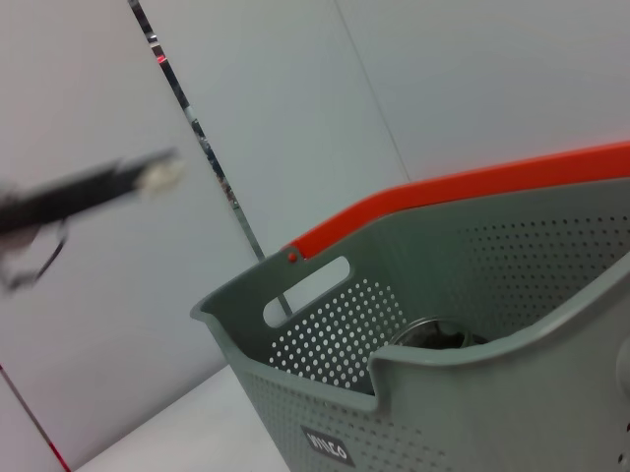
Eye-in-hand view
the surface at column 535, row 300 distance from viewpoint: 54 centimeters
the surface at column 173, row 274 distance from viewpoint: 92 centimeters
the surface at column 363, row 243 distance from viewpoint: 63 centimeters
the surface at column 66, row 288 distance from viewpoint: 85 centimeters
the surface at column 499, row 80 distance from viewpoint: 49 centimeters
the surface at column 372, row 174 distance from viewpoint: 68 centimeters
